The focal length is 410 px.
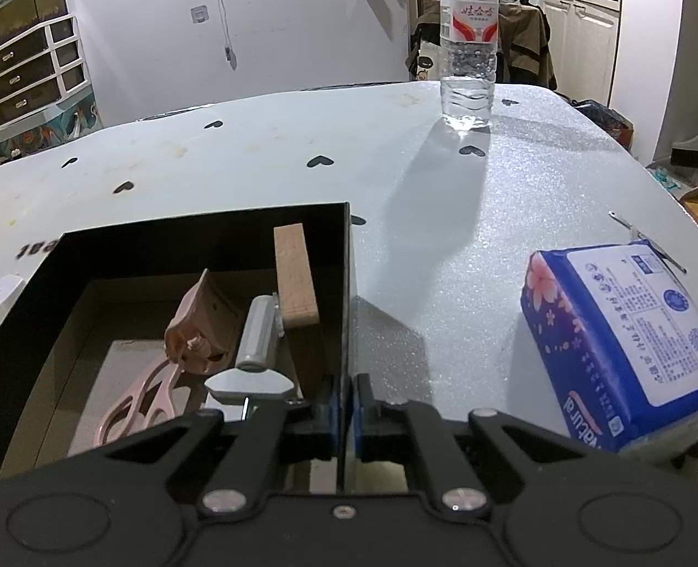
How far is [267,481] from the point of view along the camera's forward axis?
61 mm

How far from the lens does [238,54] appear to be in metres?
1.135

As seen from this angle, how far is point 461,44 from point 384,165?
167 mm

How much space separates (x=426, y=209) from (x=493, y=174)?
9.2cm

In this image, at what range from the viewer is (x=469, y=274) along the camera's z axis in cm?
26.4

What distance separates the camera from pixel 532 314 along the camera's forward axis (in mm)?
211

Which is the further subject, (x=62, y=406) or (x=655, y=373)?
(x=62, y=406)

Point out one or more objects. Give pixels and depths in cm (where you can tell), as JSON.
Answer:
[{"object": "box", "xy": [345, 286]}, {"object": "pale tabletop", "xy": [285, 154], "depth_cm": 42.0}, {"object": "water bottle", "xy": [468, 39]}, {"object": "thin metal pin", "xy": [666, 256]}, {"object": "blue tissue pack", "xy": [630, 341], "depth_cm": 14.8}]

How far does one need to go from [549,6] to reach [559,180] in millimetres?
2364

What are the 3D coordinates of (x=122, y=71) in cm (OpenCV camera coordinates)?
(-79.0, -73.7, 112.4)

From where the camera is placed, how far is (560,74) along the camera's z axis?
1.906 meters

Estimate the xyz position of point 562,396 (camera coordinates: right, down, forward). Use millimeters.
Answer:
(106, 56, 178)

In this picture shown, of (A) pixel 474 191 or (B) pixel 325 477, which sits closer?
(B) pixel 325 477

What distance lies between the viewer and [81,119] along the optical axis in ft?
3.617

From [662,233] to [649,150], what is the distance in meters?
1.529

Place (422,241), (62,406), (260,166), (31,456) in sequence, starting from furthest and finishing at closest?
1. (260,166)
2. (422,241)
3. (62,406)
4. (31,456)

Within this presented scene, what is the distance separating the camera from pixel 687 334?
0.141 m

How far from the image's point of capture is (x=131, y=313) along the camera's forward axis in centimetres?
25.5
